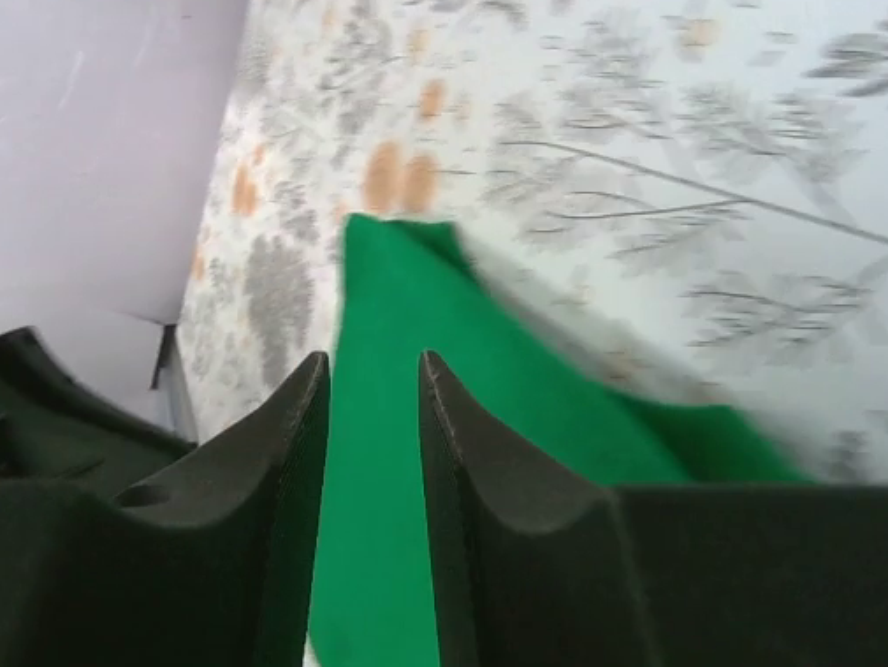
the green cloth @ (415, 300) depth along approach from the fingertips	91 millimetres
